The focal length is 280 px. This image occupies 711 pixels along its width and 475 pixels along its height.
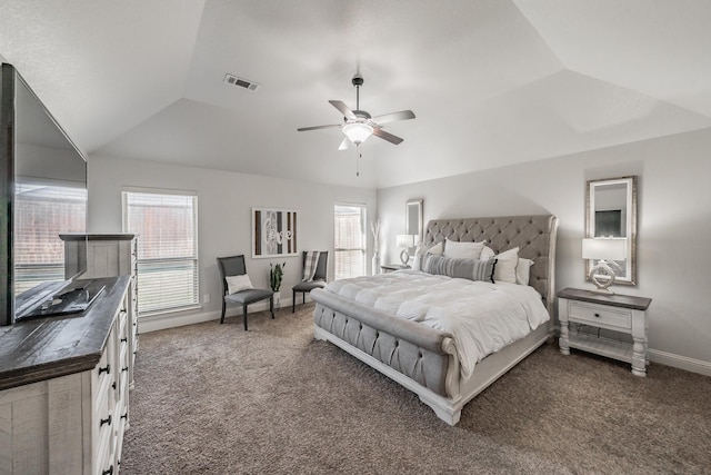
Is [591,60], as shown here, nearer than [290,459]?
No

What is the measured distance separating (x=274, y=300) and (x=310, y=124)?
3.04 meters

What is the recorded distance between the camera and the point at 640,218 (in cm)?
316

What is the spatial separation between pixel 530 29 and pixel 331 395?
341 cm

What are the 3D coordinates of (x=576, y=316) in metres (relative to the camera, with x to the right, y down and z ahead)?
(2.51, 0.90, 3.19)

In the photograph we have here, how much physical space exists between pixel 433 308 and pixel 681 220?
9.46 feet

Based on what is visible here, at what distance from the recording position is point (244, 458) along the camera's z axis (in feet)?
5.93

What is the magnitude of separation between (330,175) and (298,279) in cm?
218

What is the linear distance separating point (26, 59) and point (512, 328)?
12.7ft

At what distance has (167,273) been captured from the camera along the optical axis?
4199 mm

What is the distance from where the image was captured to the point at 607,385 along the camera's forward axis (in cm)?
261

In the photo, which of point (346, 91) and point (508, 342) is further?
point (346, 91)

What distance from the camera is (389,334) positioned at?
253 centimetres

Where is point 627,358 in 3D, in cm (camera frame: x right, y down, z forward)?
(279, 124, 288)

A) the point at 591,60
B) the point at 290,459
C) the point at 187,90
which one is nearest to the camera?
the point at 290,459

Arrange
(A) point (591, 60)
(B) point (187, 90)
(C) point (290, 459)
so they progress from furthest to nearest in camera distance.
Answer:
(B) point (187, 90)
(A) point (591, 60)
(C) point (290, 459)

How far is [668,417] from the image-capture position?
7.08ft

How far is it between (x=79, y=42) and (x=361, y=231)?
535 cm

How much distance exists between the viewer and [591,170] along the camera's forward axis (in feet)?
11.4

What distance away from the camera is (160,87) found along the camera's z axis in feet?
8.77

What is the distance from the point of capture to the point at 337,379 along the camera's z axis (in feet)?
8.90

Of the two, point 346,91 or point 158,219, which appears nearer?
point 346,91

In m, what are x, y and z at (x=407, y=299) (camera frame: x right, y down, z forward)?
(0.52, 0.62, 2.80)
